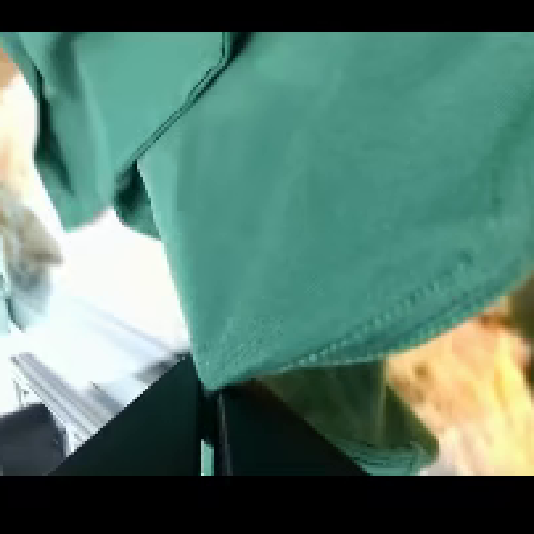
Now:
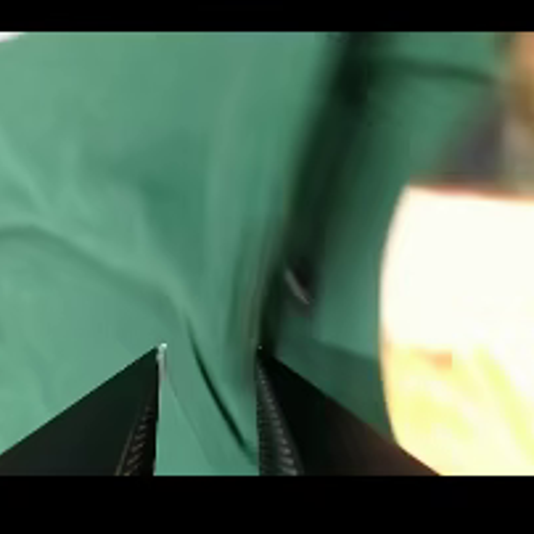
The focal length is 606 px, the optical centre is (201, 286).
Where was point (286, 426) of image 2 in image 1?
on the gripper
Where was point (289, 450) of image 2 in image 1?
on the gripper
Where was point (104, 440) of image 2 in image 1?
on the gripper
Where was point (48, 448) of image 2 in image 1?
on the gripper
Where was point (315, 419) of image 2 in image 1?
on the gripper
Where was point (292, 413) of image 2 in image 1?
on the gripper
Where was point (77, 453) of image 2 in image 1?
on the gripper
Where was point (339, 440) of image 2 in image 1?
on the gripper
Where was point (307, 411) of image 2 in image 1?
on the gripper
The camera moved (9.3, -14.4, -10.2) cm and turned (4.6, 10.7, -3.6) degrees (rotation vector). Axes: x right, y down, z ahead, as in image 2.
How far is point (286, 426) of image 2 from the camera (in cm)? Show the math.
Same point in image 1: it moves with the camera, so can't triangulate
Estimated depth ≈ 12.5 cm
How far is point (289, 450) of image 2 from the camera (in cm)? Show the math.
Same point in image 1: it moves with the camera, so can't triangulate
Estimated depth ≈ 12.3 cm
